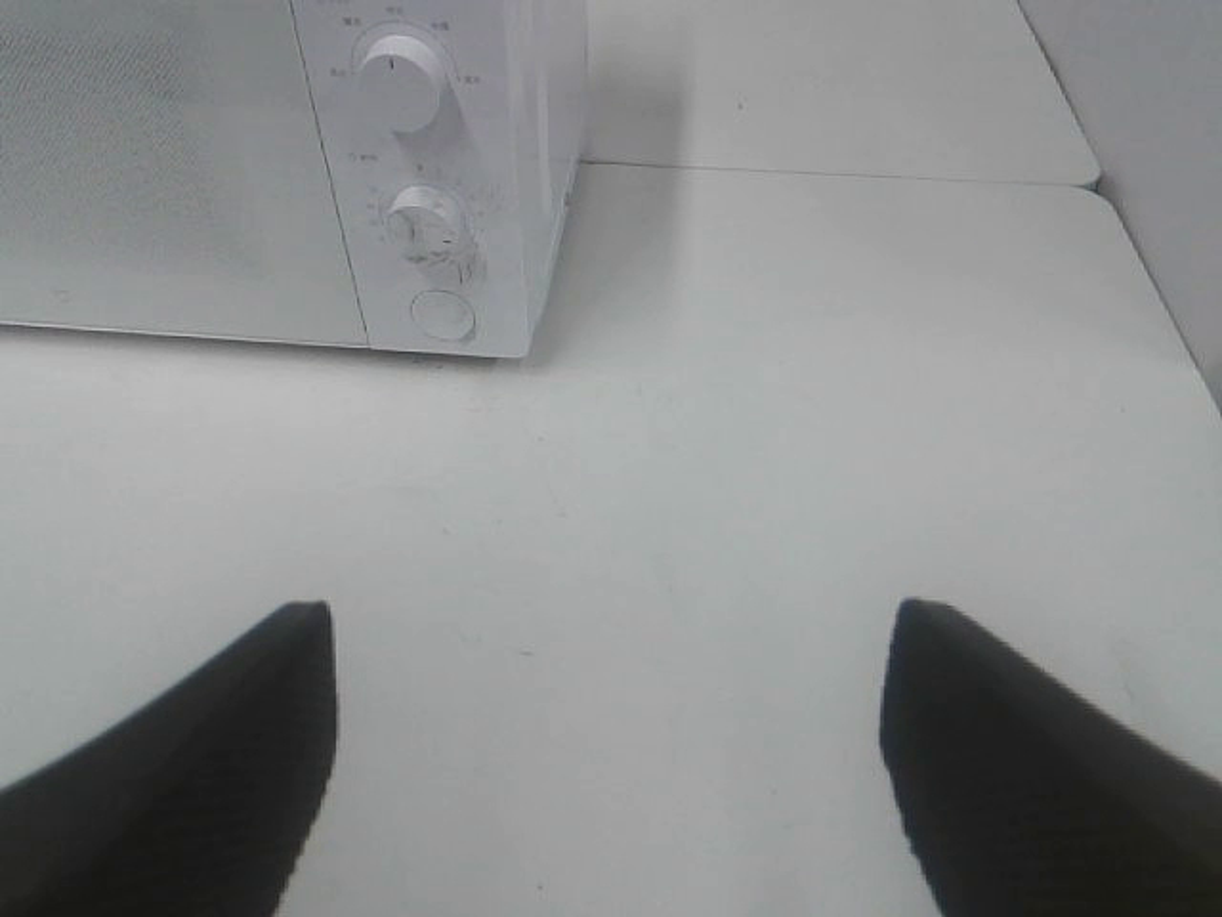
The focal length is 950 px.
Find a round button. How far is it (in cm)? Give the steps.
Position in the image: (443, 314)
Edge pixels: (413, 316), (474, 316)
Size in pixels = 474 - 413 = 61 px
Real size ~ 3.4 cm
Depth = focal length * real size / size in pixels = 950 * 3.4 / 61 = 53.0 cm
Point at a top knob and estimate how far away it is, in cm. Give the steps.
Position in the image: (405, 77)
Edge pixels: (369, 98), (441, 62)
Size in pixels = sqrt((441 - 369)**2 + (98 - 62)**2) = 80 px
Real size ~ 3.5 cm
Depth = focal length * real size / size in pixels = 950 * 3.5 / 80 = 41.6 cm
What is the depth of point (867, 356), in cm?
57.5
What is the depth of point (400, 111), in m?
0.424
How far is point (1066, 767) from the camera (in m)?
0.081
